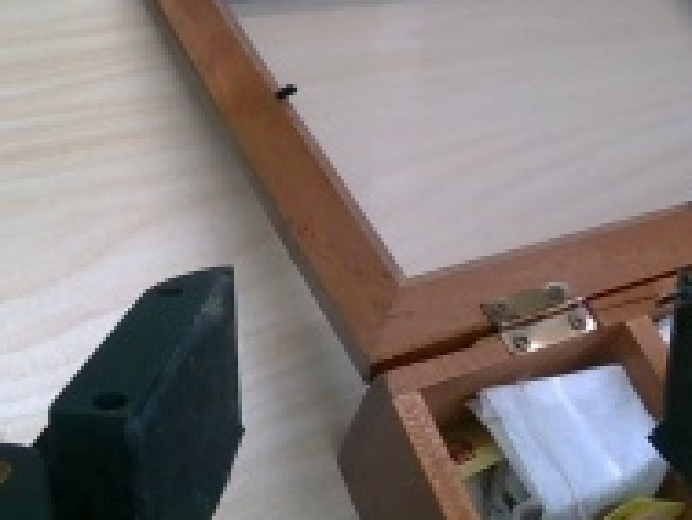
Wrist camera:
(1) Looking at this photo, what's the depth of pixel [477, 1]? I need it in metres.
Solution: Roughly 0.323 m.
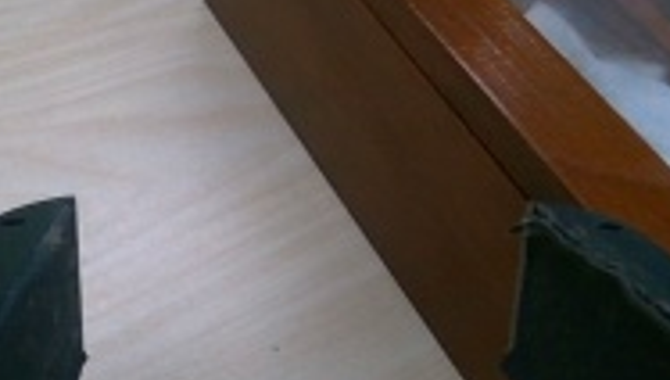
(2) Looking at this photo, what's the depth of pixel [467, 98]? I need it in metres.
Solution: Roughly 0.155 m.
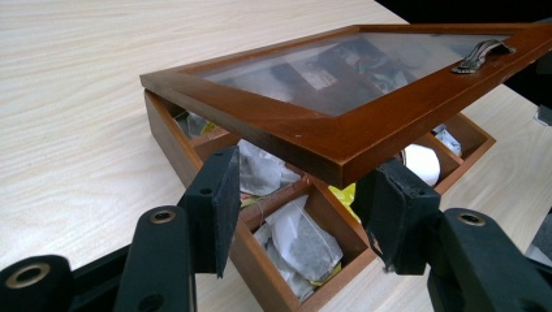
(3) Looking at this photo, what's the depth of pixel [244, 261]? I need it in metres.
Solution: Roughly 0.176 m.
